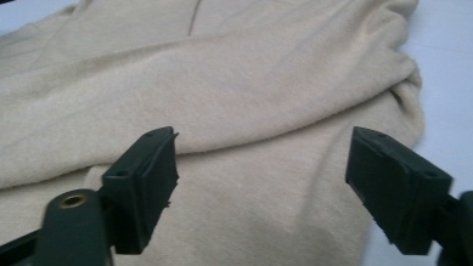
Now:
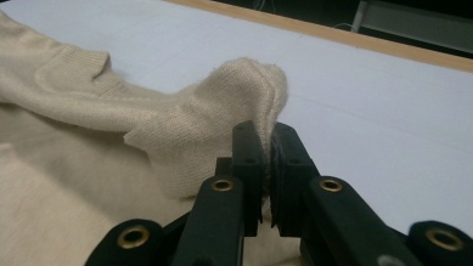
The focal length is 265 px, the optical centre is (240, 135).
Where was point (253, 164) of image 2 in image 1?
on the gripper
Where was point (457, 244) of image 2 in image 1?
on the gripper
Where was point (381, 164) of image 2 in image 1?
[463, 83]
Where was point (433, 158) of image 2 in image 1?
out of view
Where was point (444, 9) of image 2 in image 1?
out of view
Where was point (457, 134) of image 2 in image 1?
out of view
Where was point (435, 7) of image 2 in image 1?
out of view
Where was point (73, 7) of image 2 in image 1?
out of view
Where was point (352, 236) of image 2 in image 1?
on the gripper
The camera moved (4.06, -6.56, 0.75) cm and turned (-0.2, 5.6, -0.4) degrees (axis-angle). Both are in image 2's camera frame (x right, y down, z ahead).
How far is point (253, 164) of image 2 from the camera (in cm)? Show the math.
Same point in image 1: it moves with the camera, so can't triangulate
Estimated depth ≈ 7.7 cm
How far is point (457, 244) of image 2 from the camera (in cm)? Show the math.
Same point in image 1: it moves with the camera, so can't triangulate
Estimated depth ≈ 5.4 cm
